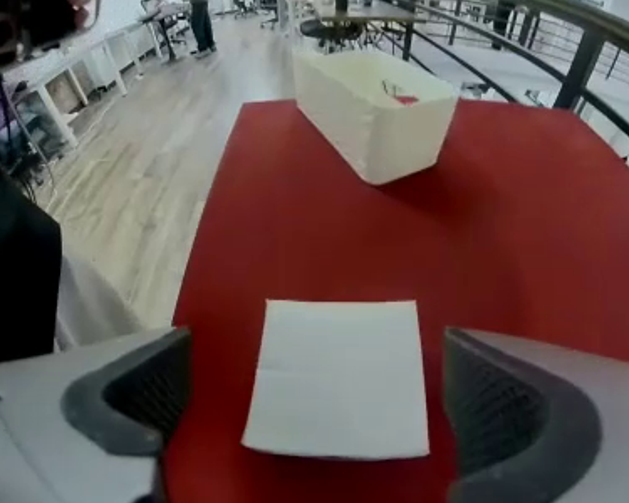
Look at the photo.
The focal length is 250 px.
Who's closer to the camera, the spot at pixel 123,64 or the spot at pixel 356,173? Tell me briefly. It looks like the spot at pixel 356,173 is nearer.
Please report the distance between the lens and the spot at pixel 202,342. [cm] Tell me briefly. Looks like 20.3 cm.
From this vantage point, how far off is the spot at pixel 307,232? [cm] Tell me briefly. The depth is 25.8 cm.
